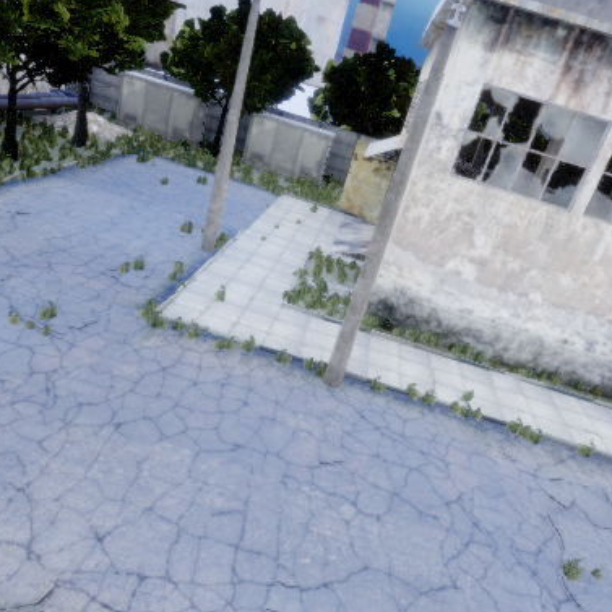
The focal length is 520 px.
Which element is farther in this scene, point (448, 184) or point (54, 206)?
point (54, 206)

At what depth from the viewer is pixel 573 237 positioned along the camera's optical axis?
50.6ft

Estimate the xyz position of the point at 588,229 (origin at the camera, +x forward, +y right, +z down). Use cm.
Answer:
(1527, 844, -228)

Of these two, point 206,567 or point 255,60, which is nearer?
point 206,567

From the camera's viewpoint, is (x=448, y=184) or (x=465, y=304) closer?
(x=448, y=184)

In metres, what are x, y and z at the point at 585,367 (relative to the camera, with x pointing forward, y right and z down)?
(16.92, 9.24, 2.03)

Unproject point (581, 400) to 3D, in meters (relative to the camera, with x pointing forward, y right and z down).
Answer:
(16.59, 8.95, 3.04)

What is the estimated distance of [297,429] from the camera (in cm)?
1155

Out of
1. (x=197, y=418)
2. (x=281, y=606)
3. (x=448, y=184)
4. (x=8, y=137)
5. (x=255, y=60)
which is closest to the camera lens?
(x=281, y=606)

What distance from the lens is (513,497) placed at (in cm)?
1136

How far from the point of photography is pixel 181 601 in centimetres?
744

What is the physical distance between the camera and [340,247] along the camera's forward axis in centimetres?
2409

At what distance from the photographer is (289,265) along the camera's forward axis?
20530 mm

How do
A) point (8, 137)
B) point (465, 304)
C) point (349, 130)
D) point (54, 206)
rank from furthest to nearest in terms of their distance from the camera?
point (349, 130)
point (8, 137)
point (54, 206)
point (465, 304)

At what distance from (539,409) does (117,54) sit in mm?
21188

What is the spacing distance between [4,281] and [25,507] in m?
7.76

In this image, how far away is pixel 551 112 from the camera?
27792mm

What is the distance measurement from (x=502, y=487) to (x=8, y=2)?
71.4 ft

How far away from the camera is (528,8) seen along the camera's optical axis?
13042mm

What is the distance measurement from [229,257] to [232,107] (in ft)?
17.4

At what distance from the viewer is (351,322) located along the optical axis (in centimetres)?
1260

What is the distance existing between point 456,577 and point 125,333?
9215 mm

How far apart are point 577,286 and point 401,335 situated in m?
5.62
